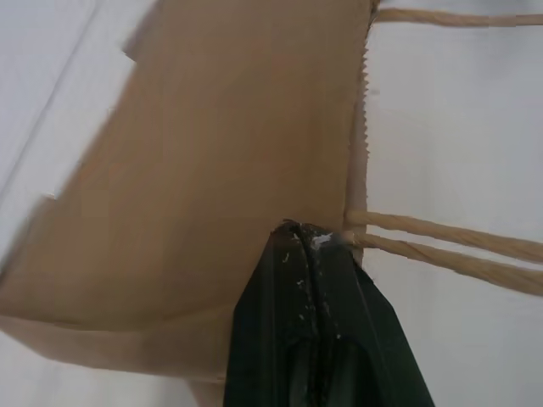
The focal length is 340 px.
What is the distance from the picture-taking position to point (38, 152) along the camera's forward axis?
22.0 cm

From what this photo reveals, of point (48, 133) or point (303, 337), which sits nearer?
point (303, 337)

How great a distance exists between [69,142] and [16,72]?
7.8 cm

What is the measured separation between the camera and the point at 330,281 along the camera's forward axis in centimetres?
6.7

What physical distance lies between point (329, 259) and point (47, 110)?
0.798ft

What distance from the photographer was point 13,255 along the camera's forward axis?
19.0 cm

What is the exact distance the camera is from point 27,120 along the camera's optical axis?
0.747 feet

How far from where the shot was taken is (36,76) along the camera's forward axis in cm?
23.9

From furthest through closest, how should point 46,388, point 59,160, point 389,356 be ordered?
point 59,160 → point 46,388 → point 389,356

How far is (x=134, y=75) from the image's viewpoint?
0.226 metres

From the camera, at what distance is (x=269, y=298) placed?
0.066m

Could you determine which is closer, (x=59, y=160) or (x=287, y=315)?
(x=287, y=315)

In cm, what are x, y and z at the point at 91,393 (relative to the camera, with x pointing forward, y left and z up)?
(15.6, 8.5, -8.9)

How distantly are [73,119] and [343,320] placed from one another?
0.777 ft

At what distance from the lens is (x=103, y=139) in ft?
0.699

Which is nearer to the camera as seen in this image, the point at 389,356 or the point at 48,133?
the point at 389,356

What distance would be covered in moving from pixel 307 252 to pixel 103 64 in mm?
238

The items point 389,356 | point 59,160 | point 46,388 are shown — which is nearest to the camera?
point 389,356

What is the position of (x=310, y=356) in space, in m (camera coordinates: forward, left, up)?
(0.060, -0.007, -0.027)

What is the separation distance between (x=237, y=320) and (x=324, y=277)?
0.063 feet

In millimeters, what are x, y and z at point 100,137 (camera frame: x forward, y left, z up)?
(215, 111, 43)

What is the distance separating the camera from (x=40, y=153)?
0.219m
